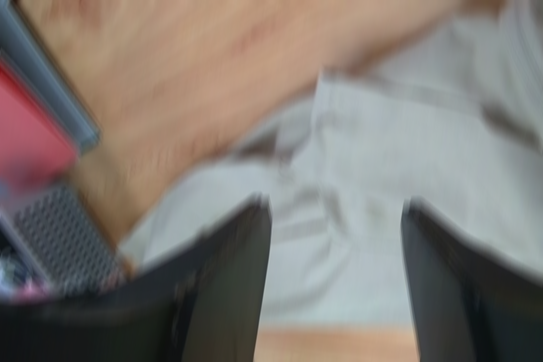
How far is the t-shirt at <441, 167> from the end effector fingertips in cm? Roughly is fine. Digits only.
16

